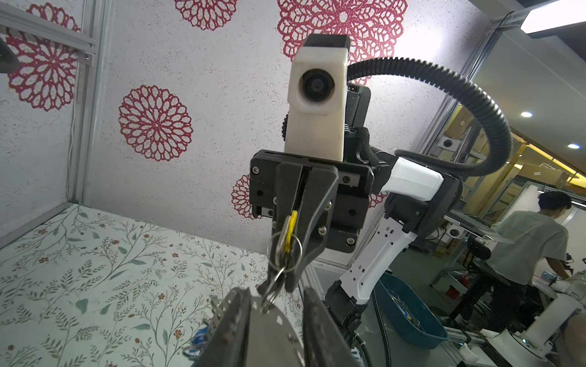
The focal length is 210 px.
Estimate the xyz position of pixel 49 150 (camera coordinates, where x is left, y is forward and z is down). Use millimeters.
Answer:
(570, 519, -73)

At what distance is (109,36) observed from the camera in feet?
1.74

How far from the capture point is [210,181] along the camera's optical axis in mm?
698

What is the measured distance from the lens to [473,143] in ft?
2.13

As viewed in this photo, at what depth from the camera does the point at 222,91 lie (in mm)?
611

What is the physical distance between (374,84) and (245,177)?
0.51 metres

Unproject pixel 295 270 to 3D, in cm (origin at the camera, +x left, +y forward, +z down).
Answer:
(-1.0, 10.8, 4.4)

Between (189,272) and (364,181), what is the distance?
0.54 m

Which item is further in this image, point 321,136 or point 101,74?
point 101,74

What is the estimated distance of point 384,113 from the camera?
69.2cm

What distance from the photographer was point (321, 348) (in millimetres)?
62

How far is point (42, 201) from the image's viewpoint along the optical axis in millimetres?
543

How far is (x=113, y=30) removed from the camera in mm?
531

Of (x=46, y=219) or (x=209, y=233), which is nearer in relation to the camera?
(x=46, y=219)

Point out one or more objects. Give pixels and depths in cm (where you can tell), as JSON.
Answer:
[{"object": "keyring", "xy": [285, 252]}, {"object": "yellow key", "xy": [291, 222], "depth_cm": 11.6}]

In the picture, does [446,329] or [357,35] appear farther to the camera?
[446,329]

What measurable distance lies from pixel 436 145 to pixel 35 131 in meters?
1.15

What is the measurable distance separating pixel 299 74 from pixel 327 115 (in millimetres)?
30
